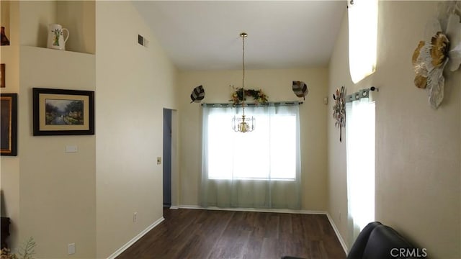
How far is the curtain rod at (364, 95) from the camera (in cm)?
273.5
